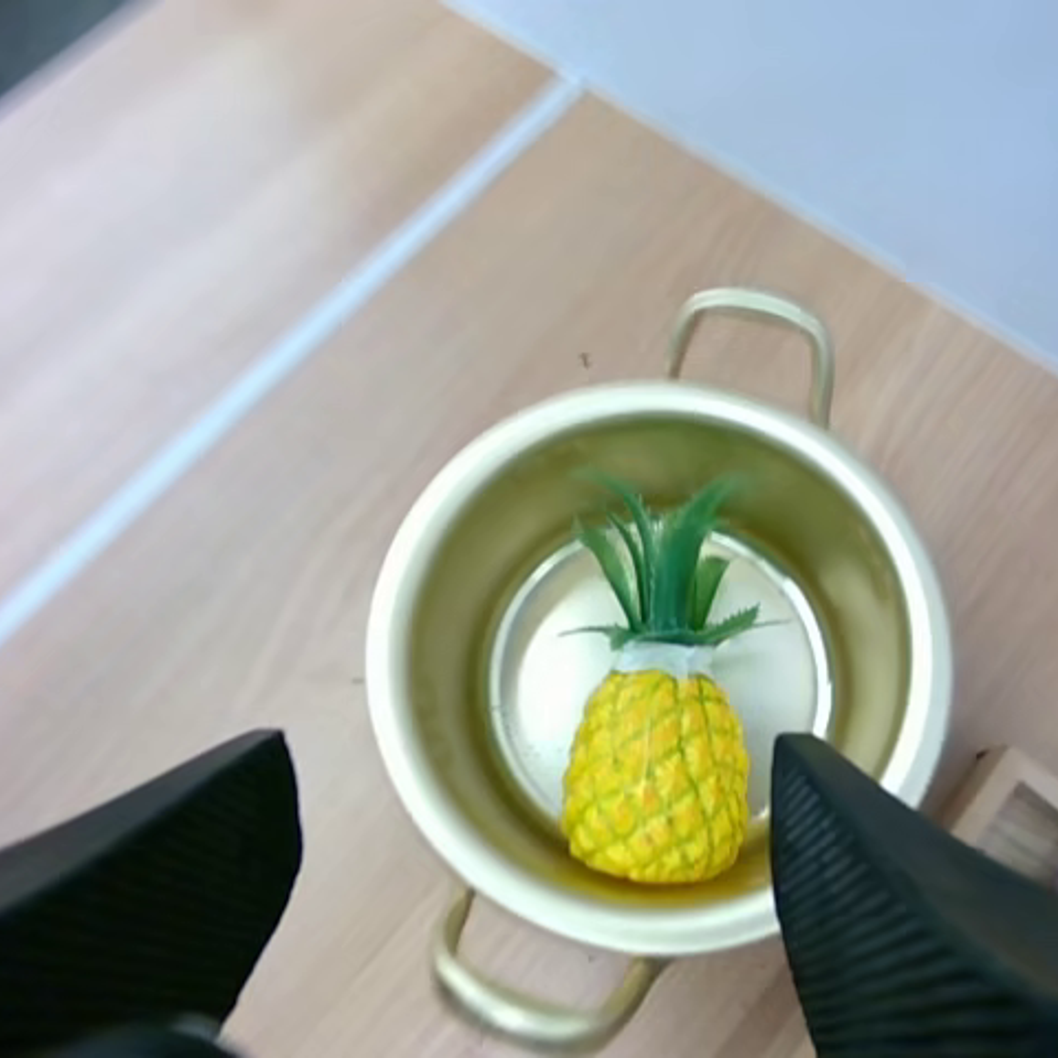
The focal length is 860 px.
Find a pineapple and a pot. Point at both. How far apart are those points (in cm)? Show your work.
Pineapple: at (655, 776), depth ≈ 23.6 cm
Pot: at (479, 684), depth ≈ 28.8 cm
Difference across the image ≈ 6.0 cm
Depth difference = 28.8 − 23.6 = 5.2 cm
Total distance = √(difference across the image² + depth difference²) = √(6.0² + 5.2²) = 7.9 cm
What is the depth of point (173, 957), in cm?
8.6
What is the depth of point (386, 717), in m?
0.24
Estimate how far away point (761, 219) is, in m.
0.38
